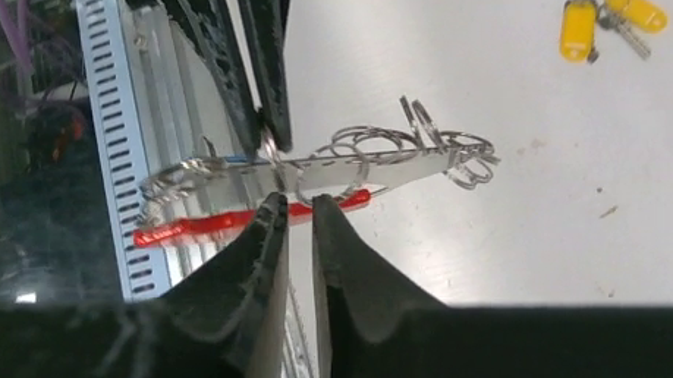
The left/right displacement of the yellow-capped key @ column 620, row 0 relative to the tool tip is 24.3 cm right.
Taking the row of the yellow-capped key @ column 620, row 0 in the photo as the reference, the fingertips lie below it.
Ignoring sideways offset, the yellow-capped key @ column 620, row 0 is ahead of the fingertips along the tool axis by 27.7 cm.
